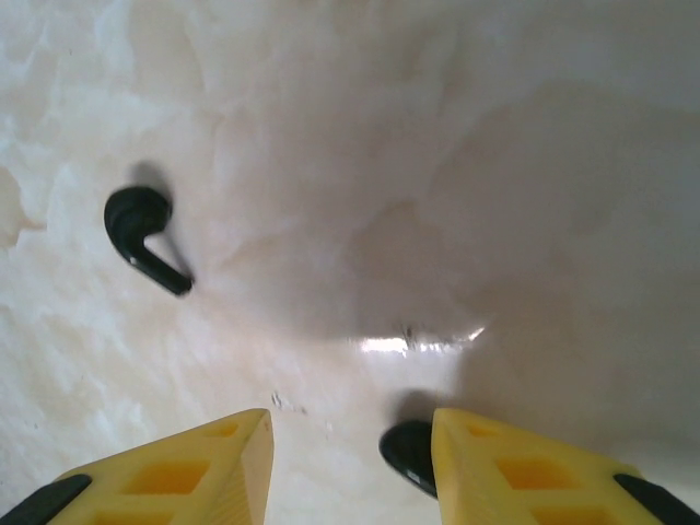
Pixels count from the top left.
(1) how far to the black earbud seen at (137, 212) from gripper tips in each direction
Report lengths in centimetres. No need to be exact. Write numbers in words.
Solution: Six centimetres left, four centimetres up, four centimetres forward.
